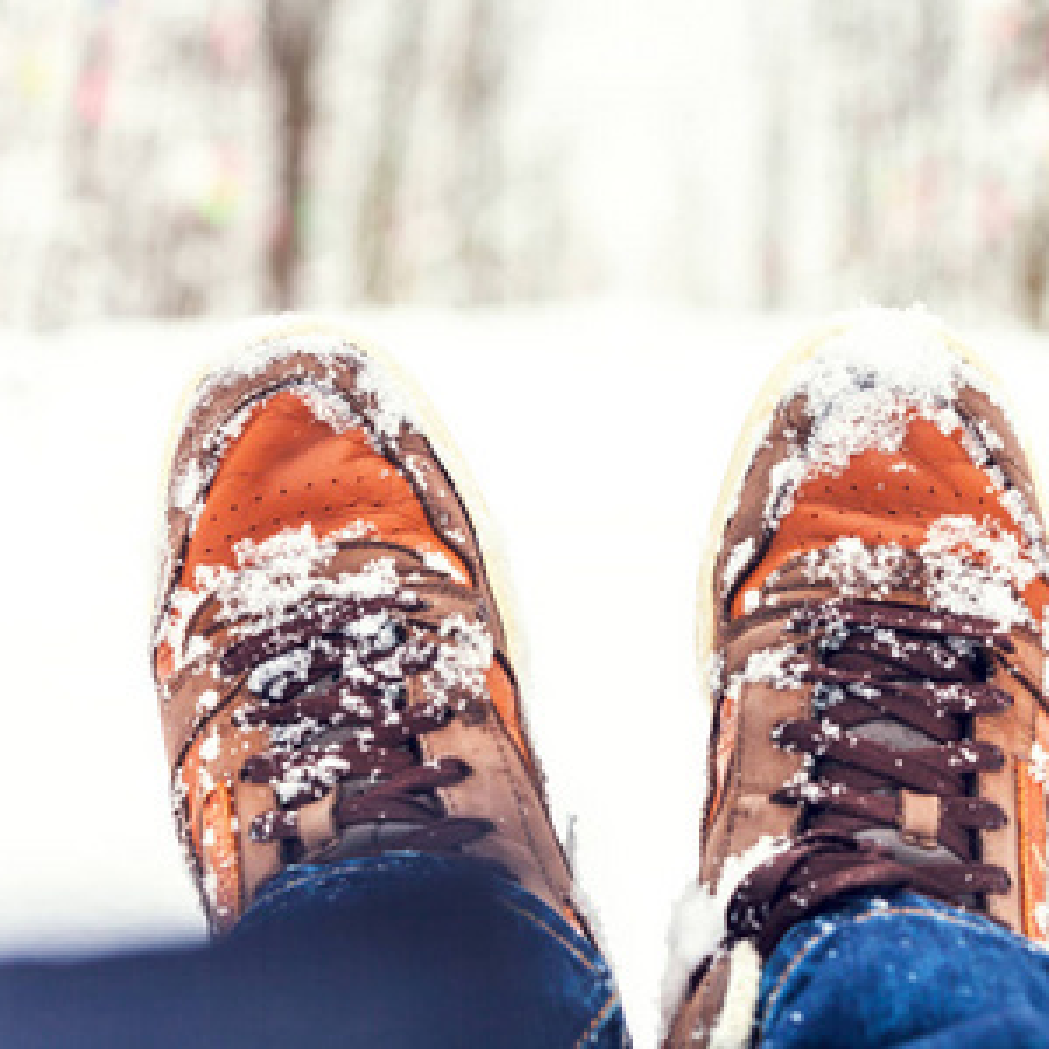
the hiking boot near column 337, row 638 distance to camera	0.497 meters
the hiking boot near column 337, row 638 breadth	0.108 meters
